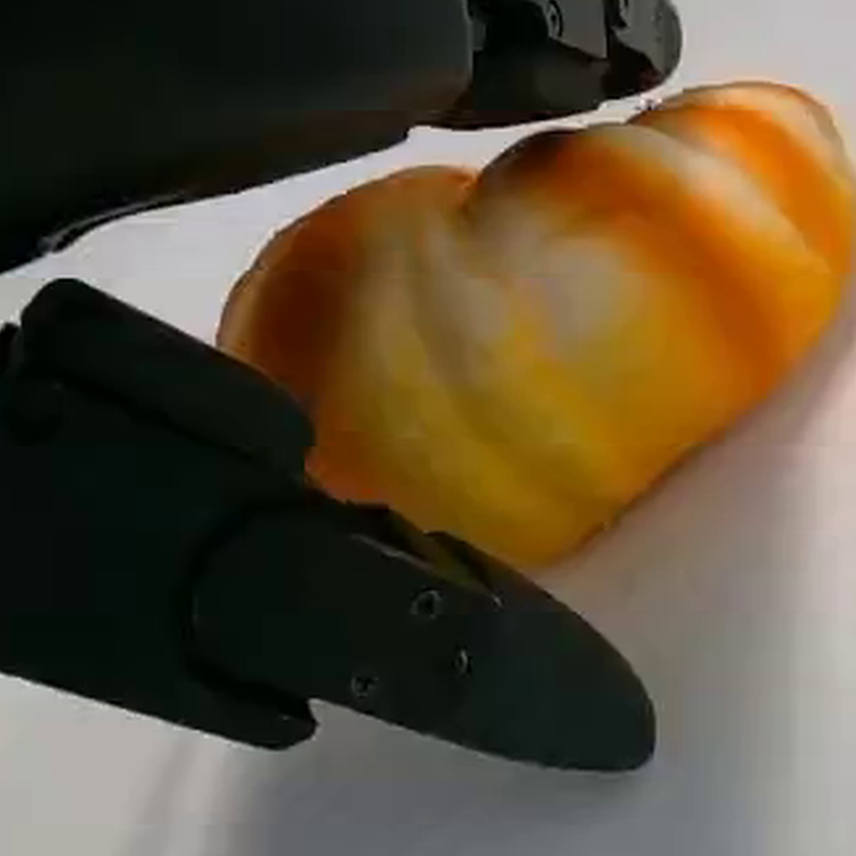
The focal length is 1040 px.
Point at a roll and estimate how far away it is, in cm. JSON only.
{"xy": [555, 350], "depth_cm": 13.3}
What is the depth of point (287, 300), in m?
0.136
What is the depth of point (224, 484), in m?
0.088
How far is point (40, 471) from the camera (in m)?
0.080
